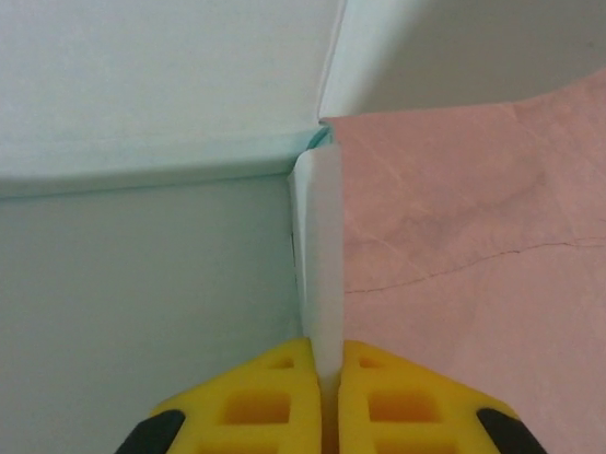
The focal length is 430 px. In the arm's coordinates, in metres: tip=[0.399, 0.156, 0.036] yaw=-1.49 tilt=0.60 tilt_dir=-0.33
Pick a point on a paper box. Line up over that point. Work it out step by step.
Paper box: at (141, 266)
Going straight down, the gripper lands at: (305, 339)
Offset right in the image ≈ -0.039 m
Offset up in the image ≈ 0.021 m
Image right, in the arm's axes = (cos(yaw), sin(yaw)) = (cos(-1.49), sin(-1.49)) = (0.081, -0.997)
Image up, in the arm's axes = (-sin(yaw), cos(yaw)) = (0.997, 0.081)
Move = offset right × image right + offset up × image up = -0.039 × (0.081, -0.997) + 0.021 × (0.997, 0.081) = (0.018, 0.041) m
New position = tip + move = (0.399, 0.156) + (0.018, 0.041) = (0.417, 0.197) m
Length of the move = √(0.018² + 0.041²) = 0.045 m
Lined up already (within 0.02 m)? 0.045 ≥ 0.02, so no
